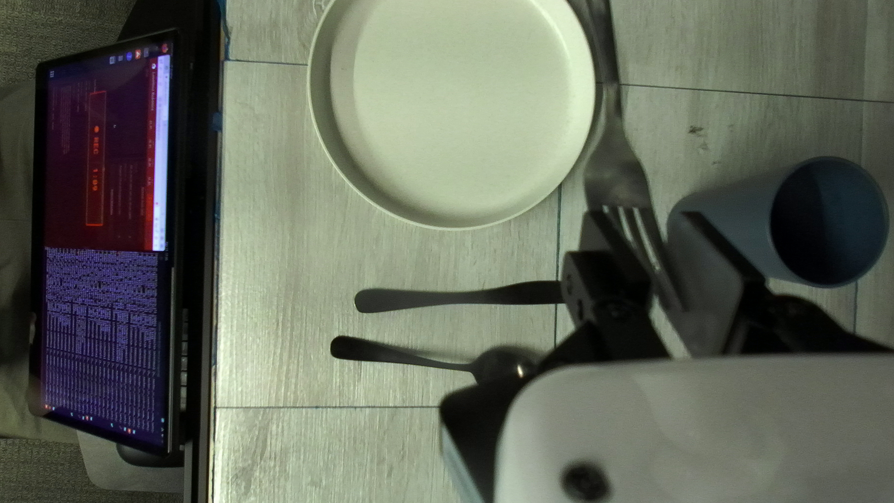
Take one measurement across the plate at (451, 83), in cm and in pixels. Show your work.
True size ≈ 24.7 cm
Edges: (312, 114), (592, 114)
Size in the image = 592 − 312 = 280 px
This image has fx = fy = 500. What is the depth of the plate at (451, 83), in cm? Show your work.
Distance from the camera = focal length × true size / size in the image = 500 × 24.7 / 280 = 44.1 cm
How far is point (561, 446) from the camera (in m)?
0.073
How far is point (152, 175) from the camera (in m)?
0.430
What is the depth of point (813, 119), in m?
0.495
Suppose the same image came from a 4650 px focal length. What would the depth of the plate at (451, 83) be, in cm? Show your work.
Distance from the camera = focal length × true size / size in the image = 4650 × 24.7 / 280 = 410.2 cm
